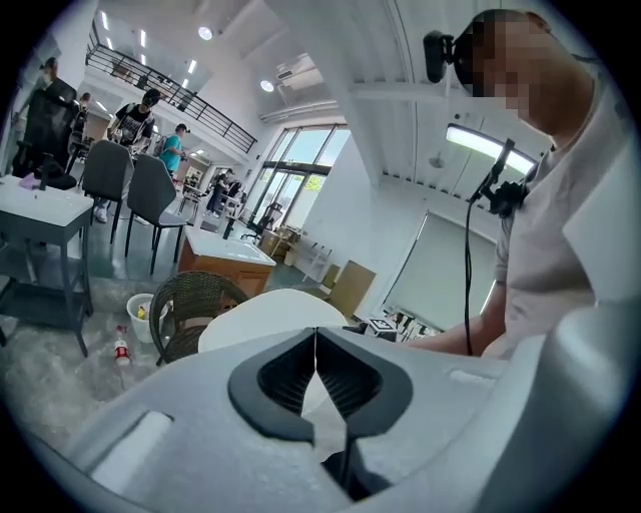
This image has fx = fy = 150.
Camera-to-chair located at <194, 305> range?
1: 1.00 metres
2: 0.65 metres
2
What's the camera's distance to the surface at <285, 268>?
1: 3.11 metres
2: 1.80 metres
1
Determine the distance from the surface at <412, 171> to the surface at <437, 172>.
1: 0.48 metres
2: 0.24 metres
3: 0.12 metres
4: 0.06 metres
1
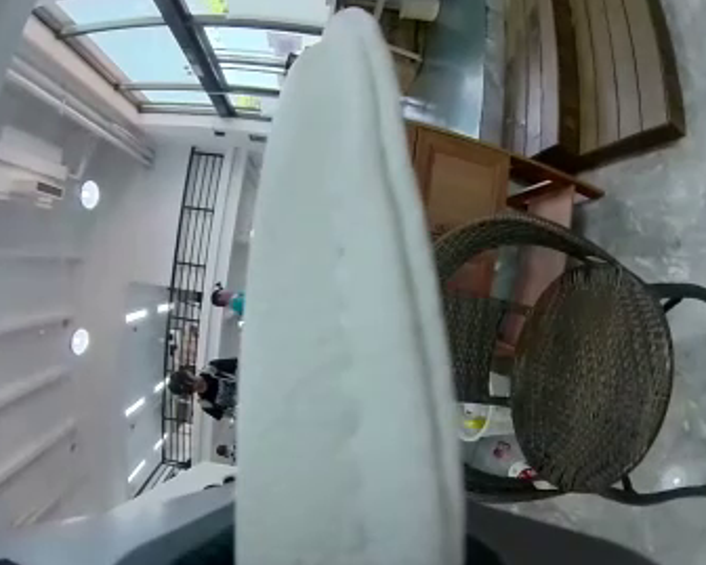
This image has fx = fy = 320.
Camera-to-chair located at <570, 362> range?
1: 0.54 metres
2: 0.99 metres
1
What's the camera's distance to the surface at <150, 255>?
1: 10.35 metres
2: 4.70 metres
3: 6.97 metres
3
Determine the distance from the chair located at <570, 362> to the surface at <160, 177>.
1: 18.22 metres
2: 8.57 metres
2
